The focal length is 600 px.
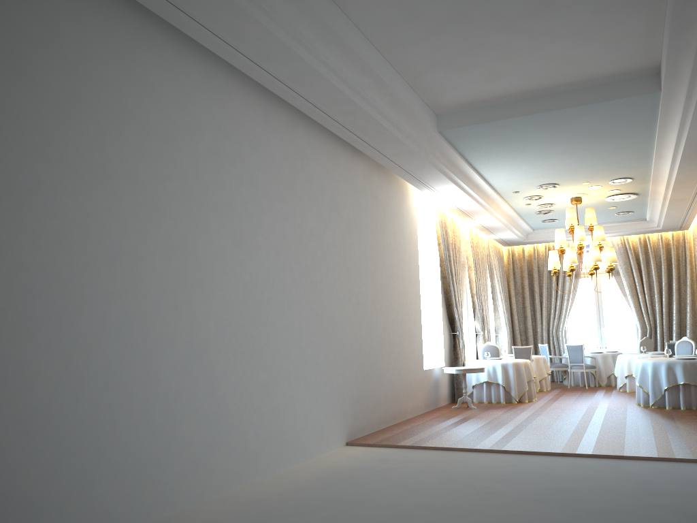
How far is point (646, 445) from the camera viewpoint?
7203mm

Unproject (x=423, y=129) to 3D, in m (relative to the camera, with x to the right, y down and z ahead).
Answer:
(1.05, -1.87, 8.51)

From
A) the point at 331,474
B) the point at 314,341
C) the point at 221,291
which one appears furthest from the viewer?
the point at 314,341

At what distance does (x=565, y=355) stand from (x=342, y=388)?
1020 centimetres

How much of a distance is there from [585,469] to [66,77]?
19.4 ft

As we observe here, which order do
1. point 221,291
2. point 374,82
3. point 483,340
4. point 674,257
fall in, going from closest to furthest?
point 221,291, point 374,82, point 483,340, point 674,257

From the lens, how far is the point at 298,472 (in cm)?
641

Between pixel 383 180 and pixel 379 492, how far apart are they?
18.9 ft

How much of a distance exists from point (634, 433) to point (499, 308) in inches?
357

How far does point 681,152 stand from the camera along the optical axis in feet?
30.8

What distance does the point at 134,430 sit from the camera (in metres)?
4.69

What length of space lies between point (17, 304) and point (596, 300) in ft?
54.7

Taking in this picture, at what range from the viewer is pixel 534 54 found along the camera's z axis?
7000 mm

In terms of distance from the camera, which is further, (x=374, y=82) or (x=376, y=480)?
(x=374, y=82)

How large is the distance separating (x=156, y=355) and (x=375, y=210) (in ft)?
17.5

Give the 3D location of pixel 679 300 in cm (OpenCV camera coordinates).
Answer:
(906, 107, 1652)

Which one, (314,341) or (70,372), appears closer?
(70,372)

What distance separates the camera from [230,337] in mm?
5902

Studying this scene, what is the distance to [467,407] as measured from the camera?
38.2 ft

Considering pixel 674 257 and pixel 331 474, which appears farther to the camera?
pixel 674 257

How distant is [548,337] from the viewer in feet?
58.2

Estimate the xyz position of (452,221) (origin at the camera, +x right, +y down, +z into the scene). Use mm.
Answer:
(2335, -890, 13490)

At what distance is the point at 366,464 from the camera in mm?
6731
